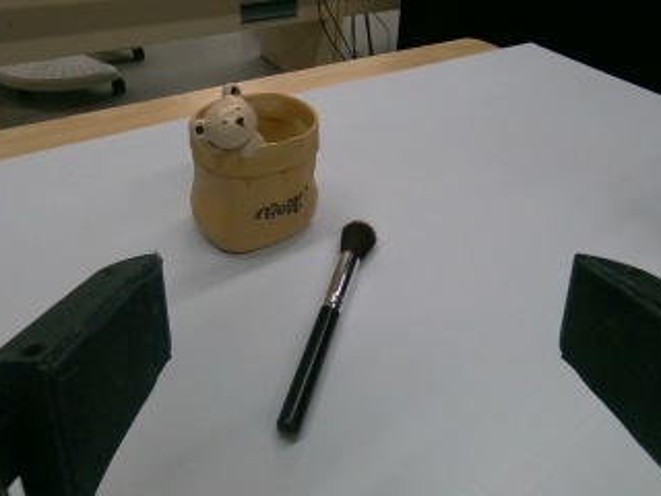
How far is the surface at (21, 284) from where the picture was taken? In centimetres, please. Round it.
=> 26 cm from the camera.
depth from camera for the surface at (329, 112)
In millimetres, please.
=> 450 mm.
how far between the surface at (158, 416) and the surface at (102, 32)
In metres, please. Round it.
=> They're about 1.38 m apart.
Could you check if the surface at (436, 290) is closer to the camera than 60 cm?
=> Yes.
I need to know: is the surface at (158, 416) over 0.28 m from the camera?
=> No.
